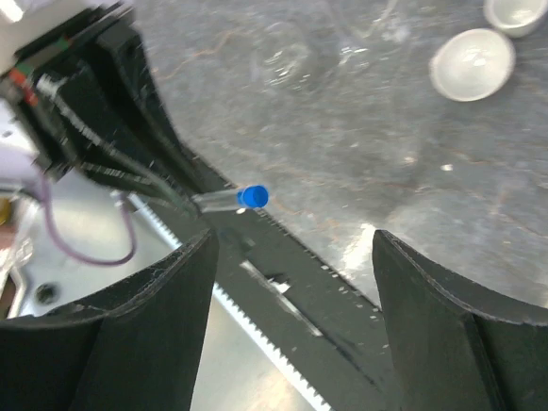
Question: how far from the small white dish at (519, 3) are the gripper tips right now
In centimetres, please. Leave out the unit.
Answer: 31.1

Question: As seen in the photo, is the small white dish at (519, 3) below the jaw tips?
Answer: no

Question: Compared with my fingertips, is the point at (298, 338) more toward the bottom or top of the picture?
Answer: bottom

